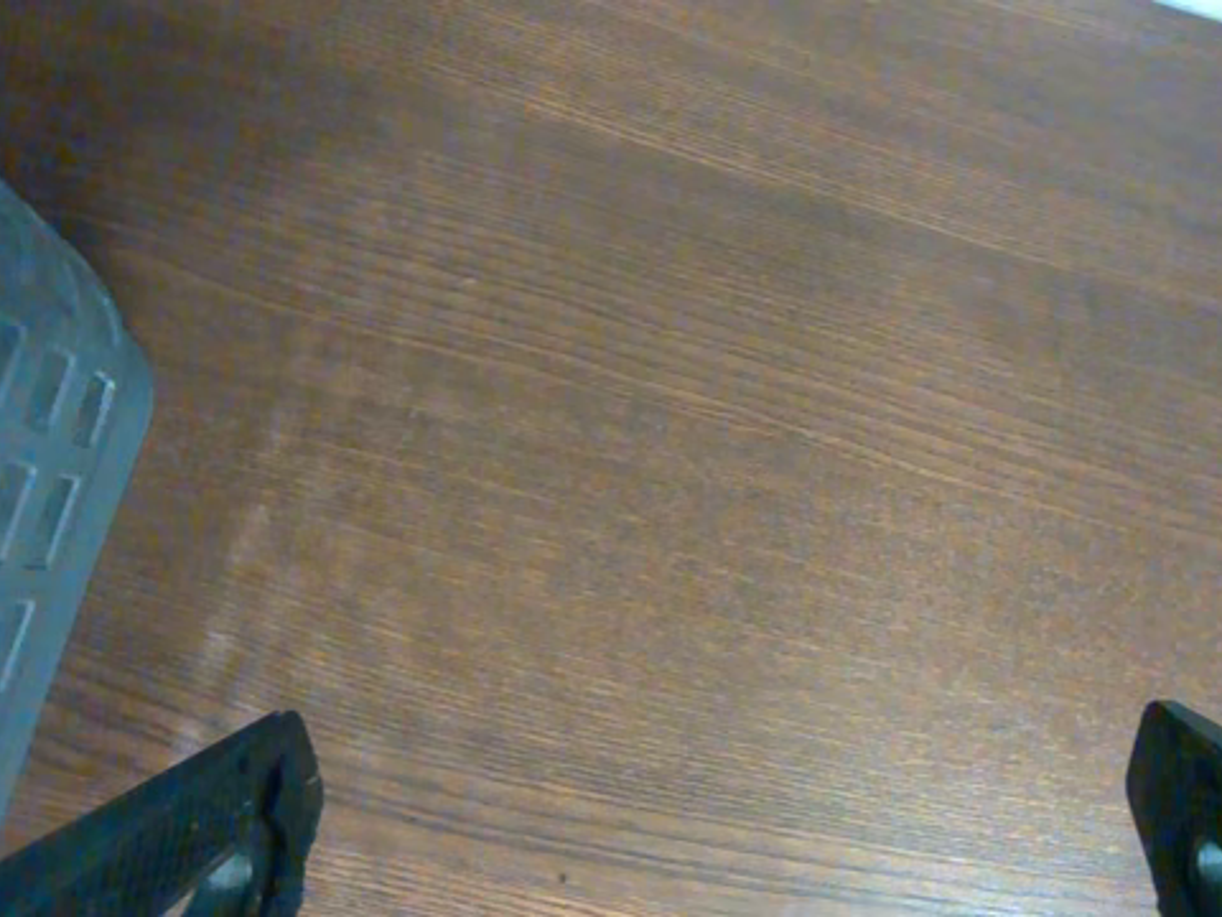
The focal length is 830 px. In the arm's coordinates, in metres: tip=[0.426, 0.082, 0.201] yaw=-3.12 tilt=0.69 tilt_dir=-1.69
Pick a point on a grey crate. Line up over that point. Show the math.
Grey crate: pixel (29, 365)
Spot straight below the gripper: (661, 681)
Gap right in the picture ≈ -0.170 m
Gap up in the picture ≈ 0.081 m
Picture right, in the arm's axes = (cos(yaw), sin(yaw)) = (cos(-3.12), sin(-3.12)) = (-1.000, -0.022)
Picture up, in the arm's axes = (-sin(yaw), cos(yaw)) = (0.022, -1.000)
Move = gap right × picture right + gap up × picture up = -0.170 × (-1.000, -0.022) + 0.081 × (0.022, -1.000) = (0.172, -0.077) m
New position = tip + move = (0.426, 0.082) + (0.172, -0.077) = (0.598, 0.005) m
Length of the move = √(0.172² + (-0.077)²) = 0.188 m
Lined up before moving (within 0.02 m)? 0.188 ≥ 0.02, so no
